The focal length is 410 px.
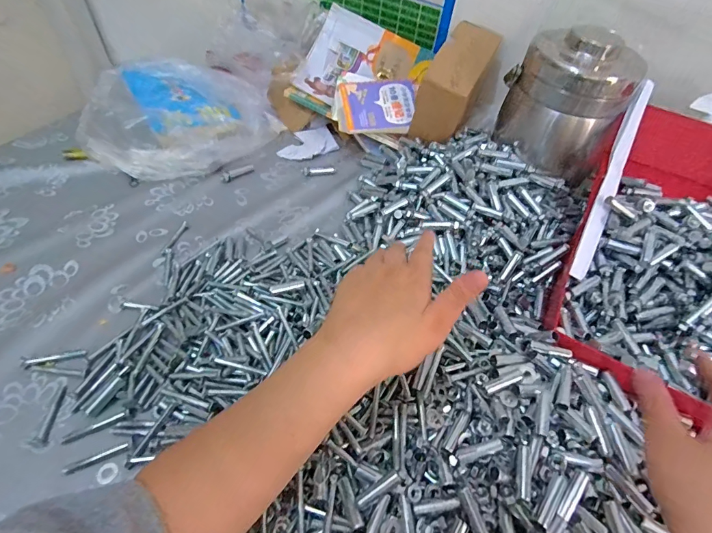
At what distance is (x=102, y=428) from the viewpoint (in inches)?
15.11

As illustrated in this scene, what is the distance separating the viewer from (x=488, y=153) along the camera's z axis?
564mm

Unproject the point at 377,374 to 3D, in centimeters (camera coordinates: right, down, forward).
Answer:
(1.4, 6.7, 25.6)

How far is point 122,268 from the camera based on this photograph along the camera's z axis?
50.3cm

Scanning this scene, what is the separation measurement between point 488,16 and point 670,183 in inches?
15.91

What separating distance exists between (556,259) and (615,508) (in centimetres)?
27.0

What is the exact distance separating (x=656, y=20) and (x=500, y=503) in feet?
2.249

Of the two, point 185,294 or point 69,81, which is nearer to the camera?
point 185,294

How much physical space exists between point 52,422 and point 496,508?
0.393 meters

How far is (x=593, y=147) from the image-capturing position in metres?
0.554

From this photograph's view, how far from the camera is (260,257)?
20.39 inches

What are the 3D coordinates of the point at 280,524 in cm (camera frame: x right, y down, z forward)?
(-6.1, 20.9, 34.4)

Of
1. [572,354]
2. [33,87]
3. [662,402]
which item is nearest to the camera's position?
[662,402]

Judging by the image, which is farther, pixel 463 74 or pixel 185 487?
pixel 463 74

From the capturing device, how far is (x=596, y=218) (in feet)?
1.569

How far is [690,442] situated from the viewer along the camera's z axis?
222 millimetres

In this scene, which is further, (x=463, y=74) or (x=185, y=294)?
(x=463, y=74)

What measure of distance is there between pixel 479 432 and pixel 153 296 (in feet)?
1.219

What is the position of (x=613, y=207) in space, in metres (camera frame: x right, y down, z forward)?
(0.313, -0.072, 0.480)

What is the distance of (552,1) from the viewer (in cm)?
59.9

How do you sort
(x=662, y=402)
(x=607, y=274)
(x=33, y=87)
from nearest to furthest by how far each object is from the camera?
(x=662, y=402) < (x=607, y=274) < (x=33, y=87)

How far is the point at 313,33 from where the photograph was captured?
2.409 ft

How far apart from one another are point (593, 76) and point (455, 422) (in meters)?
0.455
